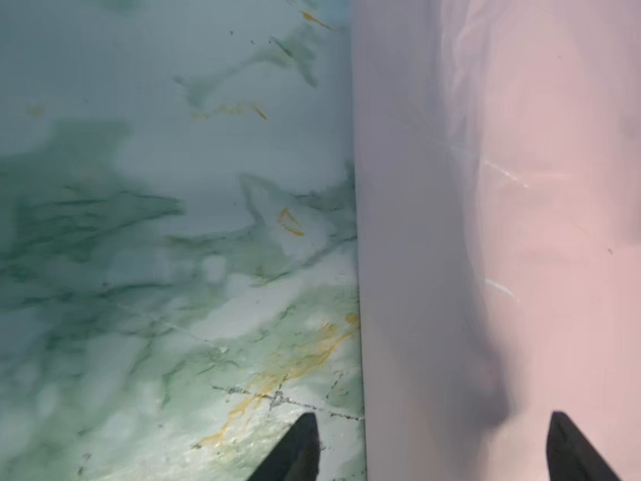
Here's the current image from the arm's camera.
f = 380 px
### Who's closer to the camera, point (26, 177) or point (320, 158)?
point (26, 177)

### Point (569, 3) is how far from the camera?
0.086 metres

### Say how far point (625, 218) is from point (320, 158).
0.111 metres

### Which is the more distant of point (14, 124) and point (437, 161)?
point (14, 124)

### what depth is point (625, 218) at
0.102 metres

